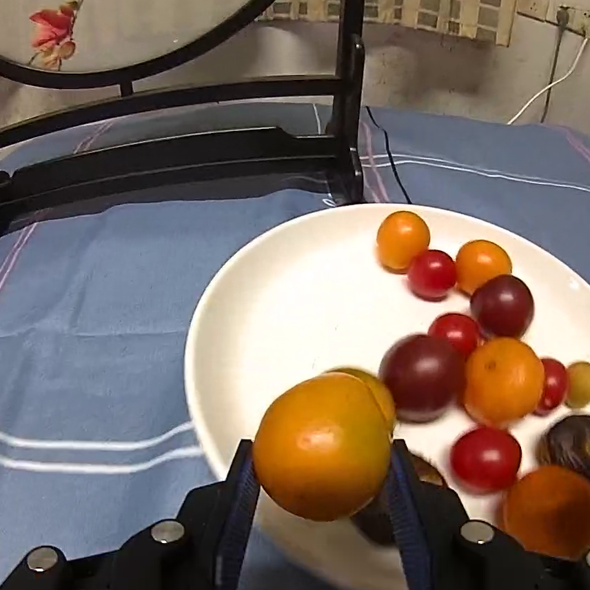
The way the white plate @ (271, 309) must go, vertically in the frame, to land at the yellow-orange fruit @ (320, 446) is down.
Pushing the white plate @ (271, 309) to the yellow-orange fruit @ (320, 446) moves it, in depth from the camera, closer
